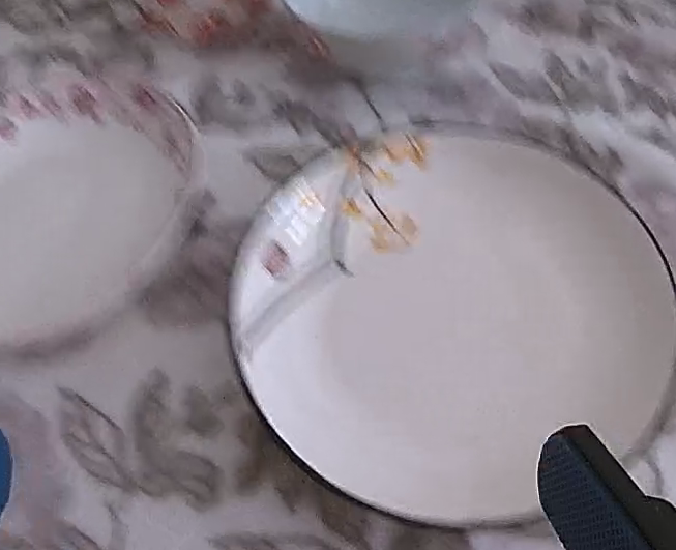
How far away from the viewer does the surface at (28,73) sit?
39.8cm

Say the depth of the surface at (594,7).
39.9cm

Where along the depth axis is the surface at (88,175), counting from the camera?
32.6cm

